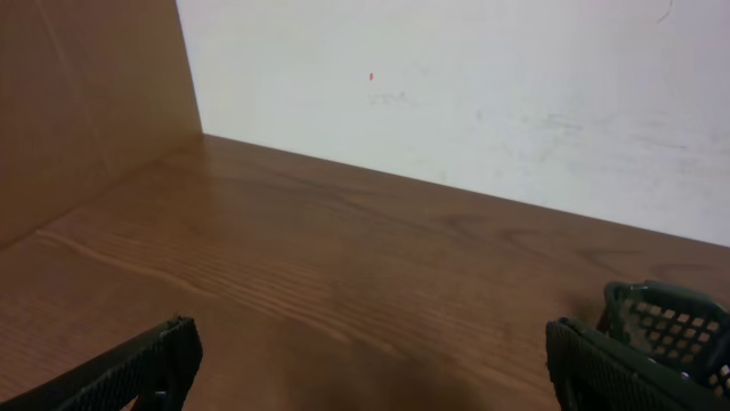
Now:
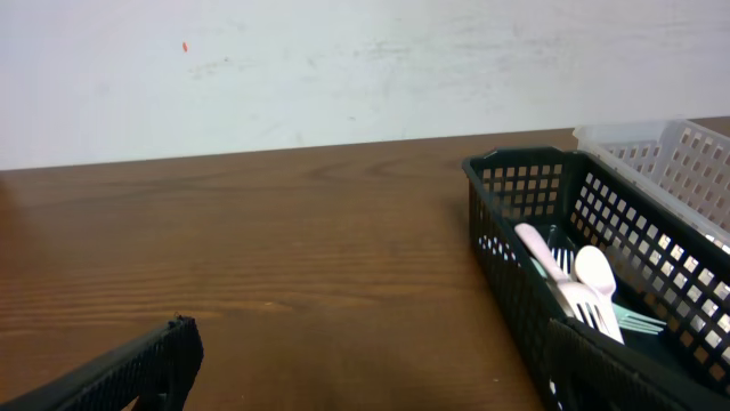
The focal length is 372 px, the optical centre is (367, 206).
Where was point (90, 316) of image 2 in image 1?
[255, 301]
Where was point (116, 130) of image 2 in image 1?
[294, 127]
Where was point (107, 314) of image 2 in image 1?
[267, 304]
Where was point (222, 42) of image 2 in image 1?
[404, 80]
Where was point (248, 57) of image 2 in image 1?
[421, 97]
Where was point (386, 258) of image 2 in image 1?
[498, 340]
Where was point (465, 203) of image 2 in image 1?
[591, 307]
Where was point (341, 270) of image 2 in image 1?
[456, 336]
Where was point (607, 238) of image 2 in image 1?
out of view
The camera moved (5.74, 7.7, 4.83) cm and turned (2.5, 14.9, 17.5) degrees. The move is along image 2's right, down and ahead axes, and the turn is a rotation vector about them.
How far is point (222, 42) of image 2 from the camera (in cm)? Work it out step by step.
In image 1: (404, 80)
Lens distortion: small
With the camera's turn undone = (404, 80) rotated by (-2.5, -14.9, -17.5) degrees = (271, 105)
Shift in y = 105 - 42 = 63 px
Pixels from centre = 105 - 206 = -101 px
Depth = (focal length × move down - pixels from centre × move ahead) / shift = (372 × 7.7 - (-101) × 4.83) / 63 = (2864.4 - (-487.83)) / 63 = 3352.23 / 63 = 53.2 cm
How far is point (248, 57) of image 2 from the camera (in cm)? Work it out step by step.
In image 1: (421, 97)
Lens distortion: small
With the camera's turn undone = (421, 97) rotated by (-2.5, -14.9, -17.5) degrees = (292, 117)
Shift in y = 117 - 57 = 60 px
Pixels from centre = 117 - 206 = -89 px
Depth = (focal length × move down - pixels from centre × move ahead) / shift = (372 × 7.7 - (-89) × 4.83) / 60 = (2864.4 - (-429.87)) / 60 = 3294.27 / 60 = 54.9 cm
